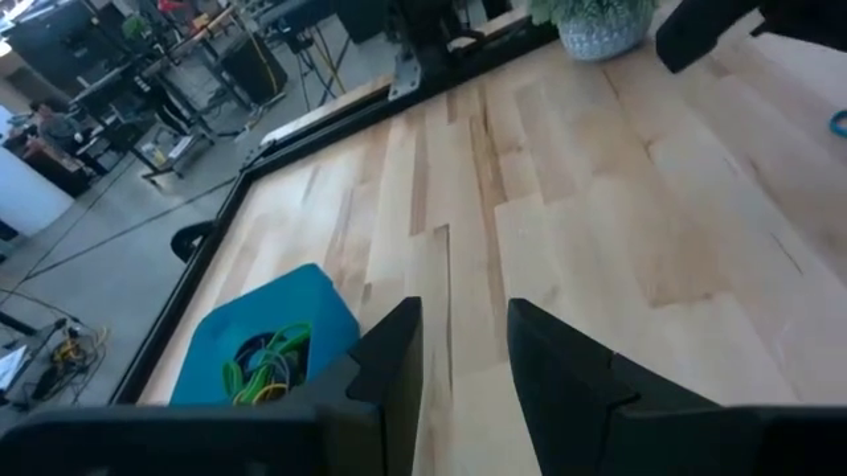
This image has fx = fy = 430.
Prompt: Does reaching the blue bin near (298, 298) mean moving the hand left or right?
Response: left

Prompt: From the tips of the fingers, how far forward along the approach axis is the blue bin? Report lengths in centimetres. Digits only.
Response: 21.7

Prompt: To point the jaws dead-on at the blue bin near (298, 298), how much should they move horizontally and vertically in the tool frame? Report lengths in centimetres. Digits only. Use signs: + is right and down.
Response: (-11.6, 10.7)

